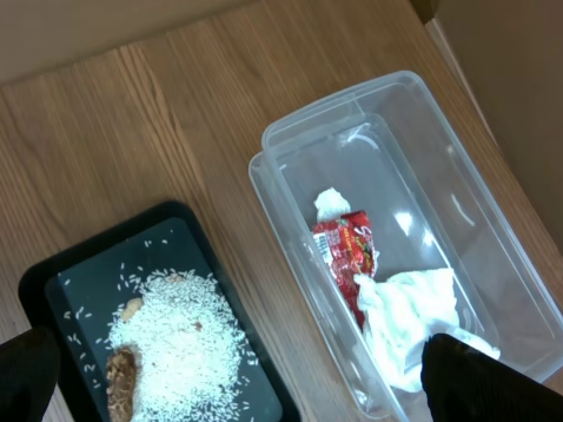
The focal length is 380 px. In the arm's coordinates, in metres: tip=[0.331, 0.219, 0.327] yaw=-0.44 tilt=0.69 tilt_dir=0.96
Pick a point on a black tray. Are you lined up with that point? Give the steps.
Black tray: pixel (85, 265)
Spot straight below the gripper: (197, 311)
Error right in the image ≈ -0.121 m
Error up in the image ≈ 0.046 m
Image right, in the arm's axes = (cos(yaw), sin(yaw)) = (cos(-0.44), sin(-0.44)) = (0.905, -0.426)
Image up, in the arm's axes = (-sin(yaw), cos(yaw)) = (0.426, 0.905)
Move = error right × image right + error up × image up = -0.121 × (0.905, -0.426) + 0.046 × (0.426, 0.905) = (-0.090, 0.093) m
Goal = tip + move = (0.331, 0.219) + (-0.090, 0.093) = (0.241, 0.312) m
Distance to move = √((-0.090)² + 0.093²) = 0.129 m
Lined up (within 0.02 m)? 0.129 ≥ 0.02, so no
